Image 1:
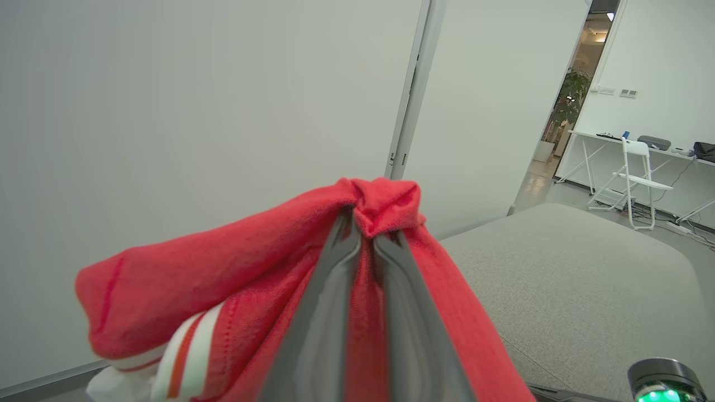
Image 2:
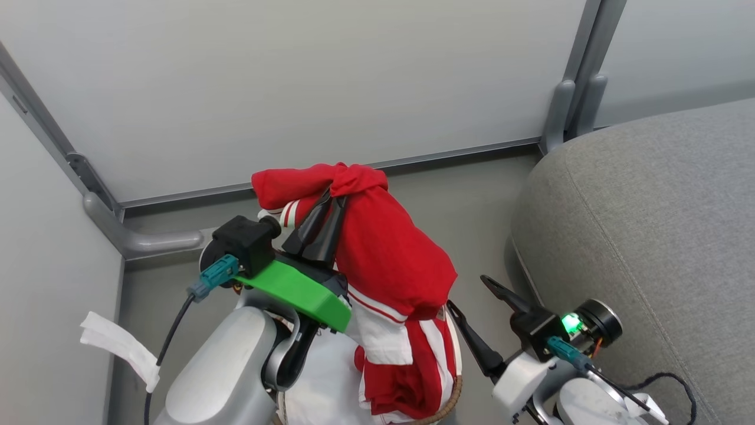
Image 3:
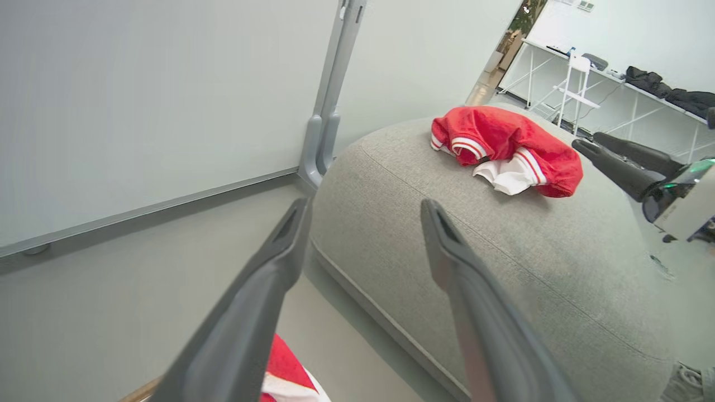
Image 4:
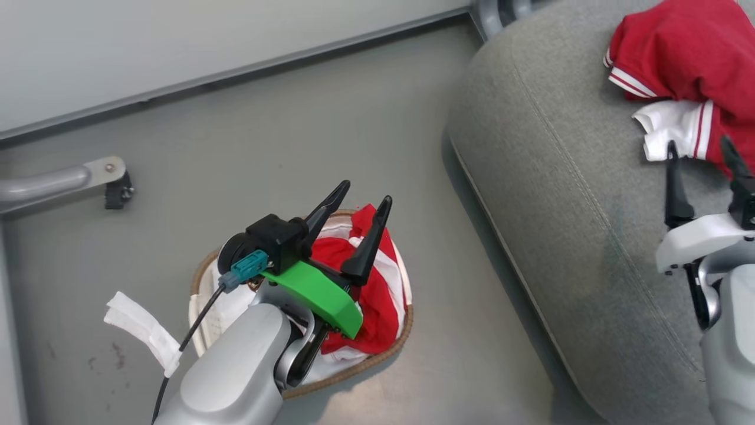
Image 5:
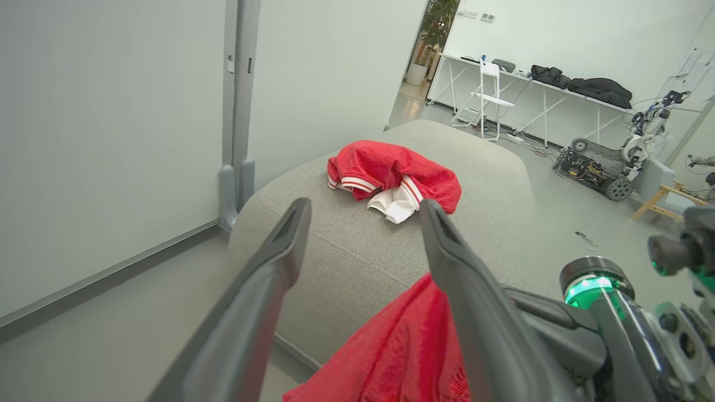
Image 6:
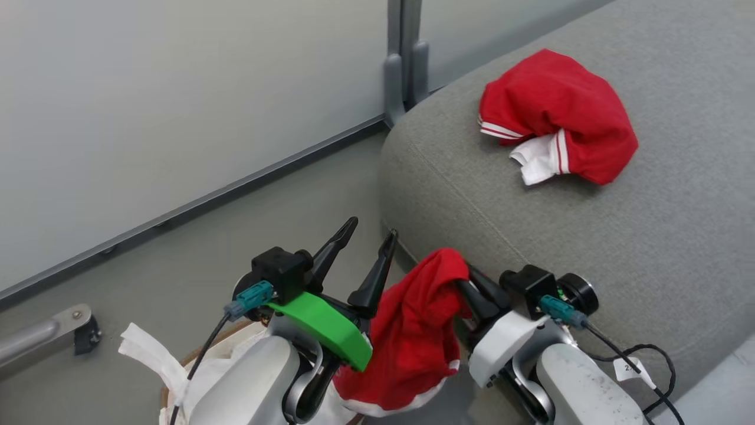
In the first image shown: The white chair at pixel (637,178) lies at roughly two hundred forty-four centimetres from the camera.
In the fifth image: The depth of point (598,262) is nineteen centimetres.
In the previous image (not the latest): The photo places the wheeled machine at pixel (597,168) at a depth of two hundred twenty-four centimetres.
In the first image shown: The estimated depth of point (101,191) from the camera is forty-one centimetres.
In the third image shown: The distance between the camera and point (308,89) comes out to sixty-three centimetres.
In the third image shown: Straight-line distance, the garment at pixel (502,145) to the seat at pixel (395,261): twenty-four centimetres.
